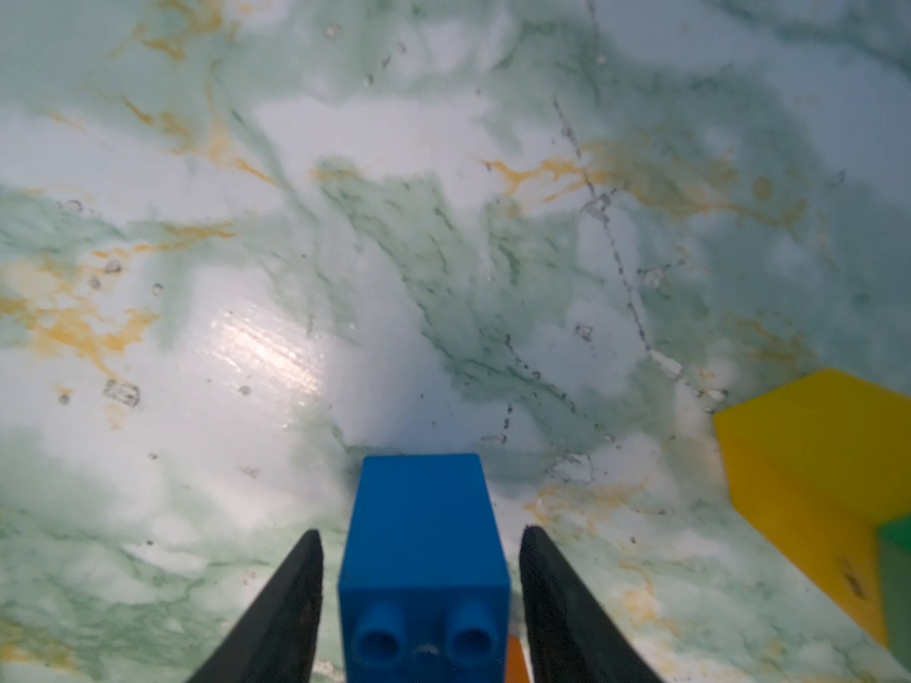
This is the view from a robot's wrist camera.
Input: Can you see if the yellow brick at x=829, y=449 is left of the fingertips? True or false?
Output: False
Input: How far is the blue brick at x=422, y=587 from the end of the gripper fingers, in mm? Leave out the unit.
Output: 28
